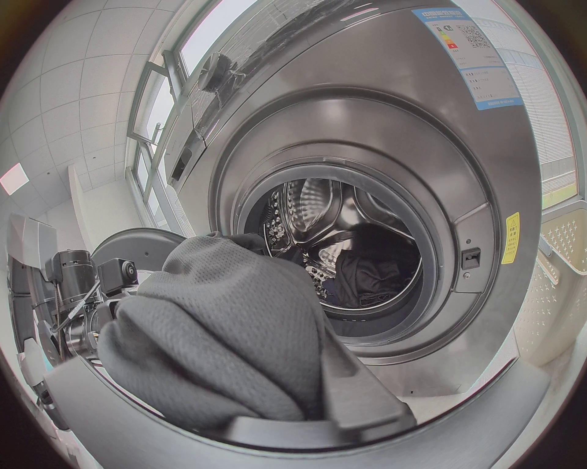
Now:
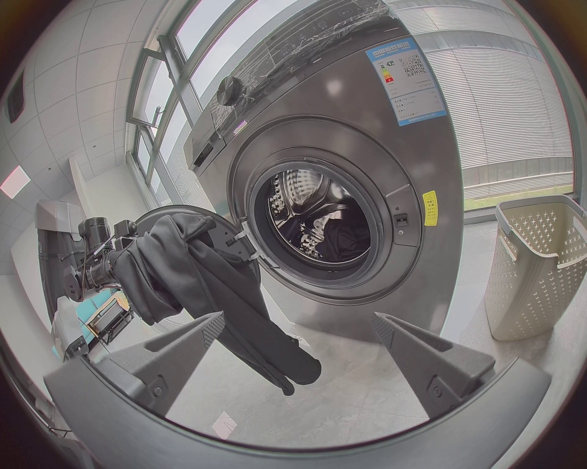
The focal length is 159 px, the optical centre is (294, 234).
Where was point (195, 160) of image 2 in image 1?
[173, 172]
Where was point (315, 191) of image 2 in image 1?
[322, 215]
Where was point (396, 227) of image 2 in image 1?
[462, 268]
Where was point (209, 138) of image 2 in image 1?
[186, 140]
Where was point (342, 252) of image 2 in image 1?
[362, 294]
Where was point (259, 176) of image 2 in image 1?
[250, 190]
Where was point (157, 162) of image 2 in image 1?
[155, 181]
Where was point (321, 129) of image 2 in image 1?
[354, 110]
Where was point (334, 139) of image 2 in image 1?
[375, 128]
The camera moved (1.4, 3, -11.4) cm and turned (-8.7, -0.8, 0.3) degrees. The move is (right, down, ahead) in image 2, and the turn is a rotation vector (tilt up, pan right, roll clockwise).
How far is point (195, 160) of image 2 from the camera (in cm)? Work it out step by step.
Match in image 1: (173, 172)
Lens distortion: too large to triangulate
Depth by eye ~ 37.9 cm
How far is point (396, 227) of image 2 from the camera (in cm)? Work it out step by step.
Match in image 1: (462, 268)
Lens distortion: too large to triangulate
Depth by eye ~ 23.6 cm
